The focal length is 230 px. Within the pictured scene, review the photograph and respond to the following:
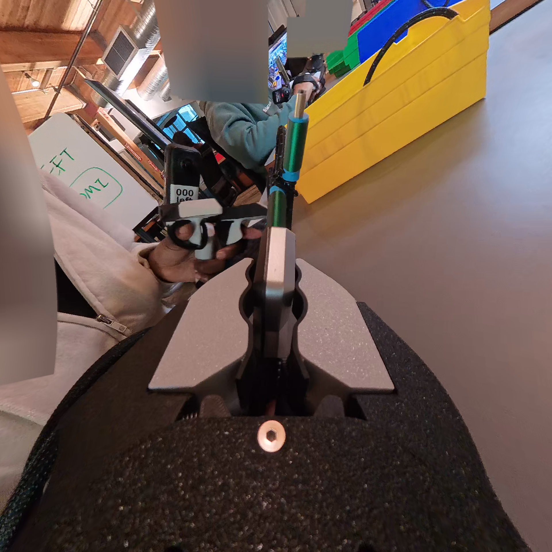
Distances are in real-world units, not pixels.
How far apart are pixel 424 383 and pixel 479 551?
0.108 feet

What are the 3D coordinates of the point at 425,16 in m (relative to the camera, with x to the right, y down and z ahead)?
(0.160, -0.278, 0.248)

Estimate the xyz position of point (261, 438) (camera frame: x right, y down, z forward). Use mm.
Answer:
(-3, 35, 50)

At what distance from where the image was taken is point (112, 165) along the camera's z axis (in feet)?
2.046

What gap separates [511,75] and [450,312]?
1.232 ft

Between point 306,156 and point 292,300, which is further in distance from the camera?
point 306,156

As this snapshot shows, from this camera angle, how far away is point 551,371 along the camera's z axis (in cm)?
11.1

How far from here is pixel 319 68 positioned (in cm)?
87.5

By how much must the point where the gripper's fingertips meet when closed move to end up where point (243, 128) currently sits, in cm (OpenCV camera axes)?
(-11.2, -50.2, 65.6)

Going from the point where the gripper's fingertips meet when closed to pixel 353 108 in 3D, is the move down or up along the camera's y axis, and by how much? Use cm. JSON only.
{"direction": "up", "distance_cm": 21.3}

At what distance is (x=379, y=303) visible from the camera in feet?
0.631

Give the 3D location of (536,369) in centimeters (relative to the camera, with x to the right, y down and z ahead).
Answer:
(12.9, 4.6, 11.5)

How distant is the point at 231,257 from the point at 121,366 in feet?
0.764

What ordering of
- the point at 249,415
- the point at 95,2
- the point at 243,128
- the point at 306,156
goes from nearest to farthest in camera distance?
the point at 249,415
the point at 306,156
the point at 243,128
the point at 95,2

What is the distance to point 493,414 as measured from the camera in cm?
11.3

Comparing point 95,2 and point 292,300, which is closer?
point 292,300

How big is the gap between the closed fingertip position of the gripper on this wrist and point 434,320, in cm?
11.7

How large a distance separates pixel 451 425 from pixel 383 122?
0.377 m

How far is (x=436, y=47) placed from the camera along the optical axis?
268 millimetres

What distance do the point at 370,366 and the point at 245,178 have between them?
2415mm

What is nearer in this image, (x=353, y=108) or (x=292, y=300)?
(x=292, y=300)

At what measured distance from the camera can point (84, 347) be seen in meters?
0.231

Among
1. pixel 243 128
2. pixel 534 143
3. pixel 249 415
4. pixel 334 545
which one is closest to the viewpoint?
pixel 334 545

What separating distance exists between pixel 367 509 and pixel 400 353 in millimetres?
44

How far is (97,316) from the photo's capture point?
0.262 m

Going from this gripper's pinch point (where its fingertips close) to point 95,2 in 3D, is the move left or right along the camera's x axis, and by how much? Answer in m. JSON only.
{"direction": "left", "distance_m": 2.605}

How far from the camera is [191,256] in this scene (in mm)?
322
